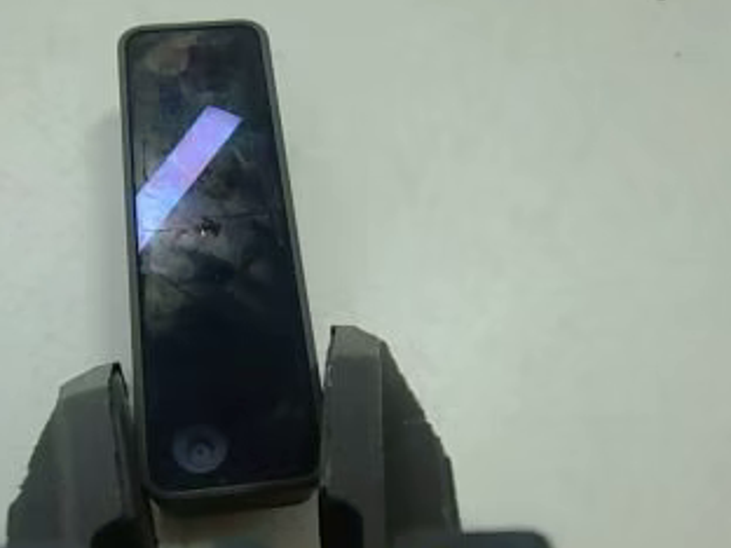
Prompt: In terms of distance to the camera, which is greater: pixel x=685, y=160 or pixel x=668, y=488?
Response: pixel x=685, y=160

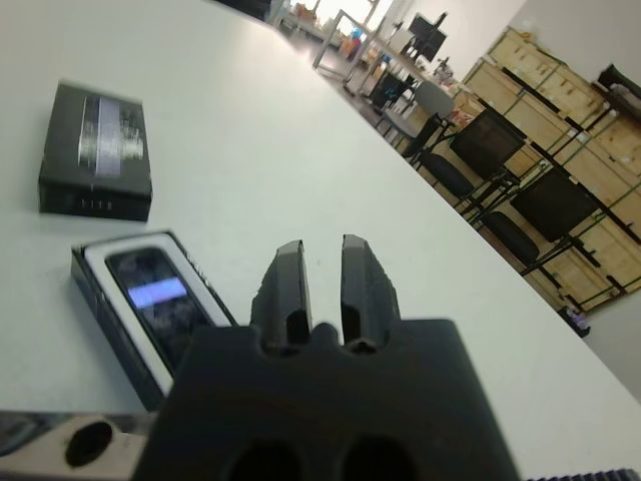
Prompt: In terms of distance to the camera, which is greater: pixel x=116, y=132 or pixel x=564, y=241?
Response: pixel x=564, y=241

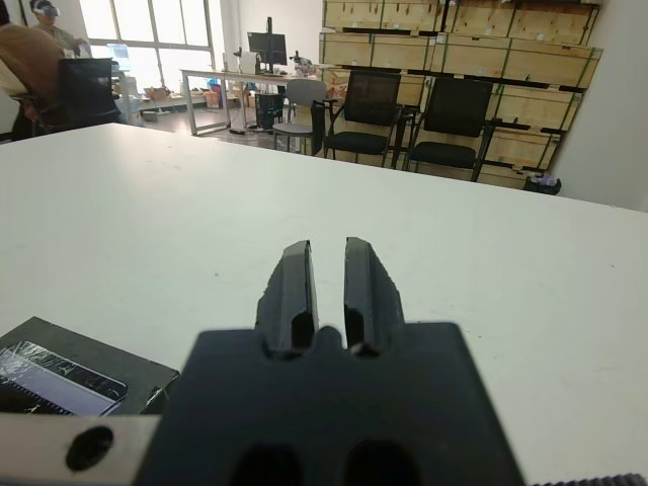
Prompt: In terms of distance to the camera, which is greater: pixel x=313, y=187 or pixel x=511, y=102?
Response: pixel x=511, y=102

